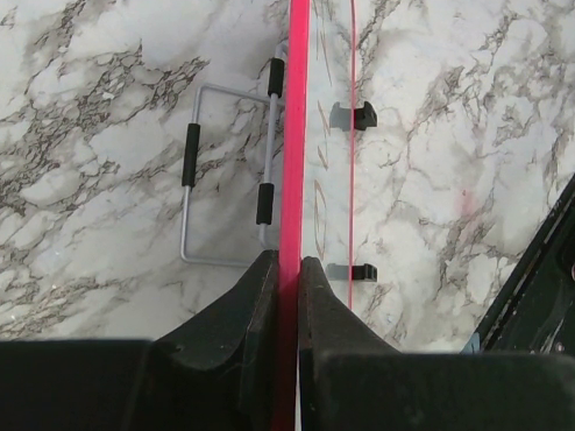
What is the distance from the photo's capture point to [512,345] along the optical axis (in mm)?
490

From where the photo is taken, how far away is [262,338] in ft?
0.269

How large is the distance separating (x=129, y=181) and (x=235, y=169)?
87mm

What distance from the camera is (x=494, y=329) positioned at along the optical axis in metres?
0.485

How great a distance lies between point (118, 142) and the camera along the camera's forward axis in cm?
36.1

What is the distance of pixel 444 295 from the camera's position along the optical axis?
46.4cm

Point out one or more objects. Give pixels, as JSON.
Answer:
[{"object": "wire stand", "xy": [227, 176]}]

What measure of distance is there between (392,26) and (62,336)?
43.7cm

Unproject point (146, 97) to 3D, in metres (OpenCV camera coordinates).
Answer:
(-0.116, -0.097, 0.376)

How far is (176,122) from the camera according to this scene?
382 millimetres

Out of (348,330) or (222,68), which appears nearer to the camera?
(348,330)

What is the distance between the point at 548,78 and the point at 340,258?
41.0cm

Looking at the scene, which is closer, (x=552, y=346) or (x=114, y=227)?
(x=114, y=227)

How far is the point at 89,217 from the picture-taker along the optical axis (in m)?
0.345

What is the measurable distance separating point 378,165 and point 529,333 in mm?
261

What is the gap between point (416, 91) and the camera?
49.3 cm

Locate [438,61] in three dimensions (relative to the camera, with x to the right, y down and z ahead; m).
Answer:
(0.173, -0.178, 0.515)
